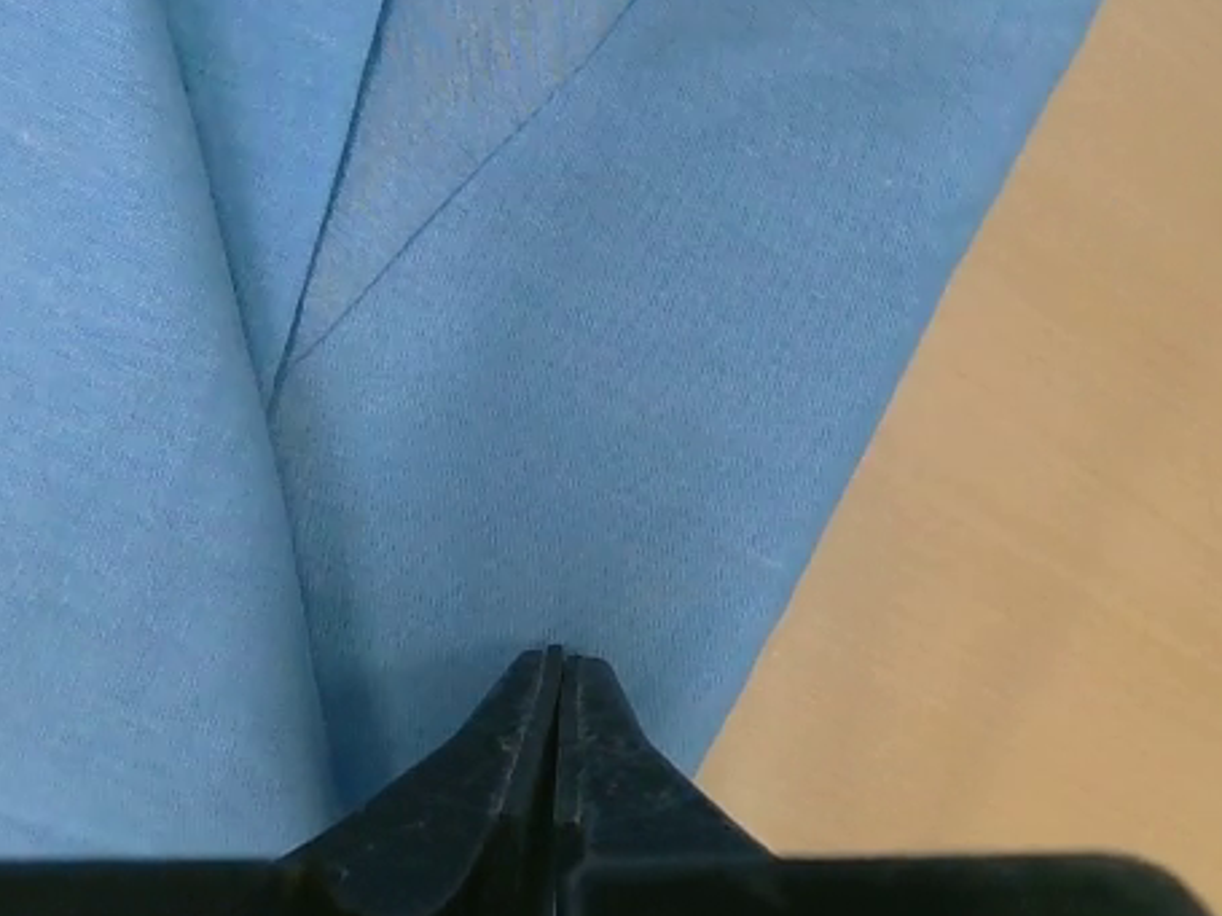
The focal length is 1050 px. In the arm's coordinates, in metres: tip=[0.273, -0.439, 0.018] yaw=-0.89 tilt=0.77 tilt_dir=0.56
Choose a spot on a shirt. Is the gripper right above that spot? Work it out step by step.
Shirt: at (9, 302)
Where the gripper would land: (562, 672)
Error right in the picture ≈ -0.066 m
Error up in the picture ≈ 0.049 m
Picture right, in the arm's axes = (cos(yaw), sin(yaw)) = (cos(-0.89), sin(-0.89)) = (0.629, -0.777)
Picture up, in the arm's axes = (-sin(yaw), cos(yaw)) = (0.777, 0.629)
Move = error right × picture right + error up × picture up = -0.066 × (0.629, -0.777) + 0.049 × (0.777, 0.629) = (-0.003, 0.082) m
New position = tip + move = (0.273, -0.439) + (-0.003, 0.082) = (0.270, -0.357) m
Distance to move = √((-0.003)² + 0.082²) = 0.082 m
Lined up (within 0.02 m)? 0.082 ≥ 0.02, so no
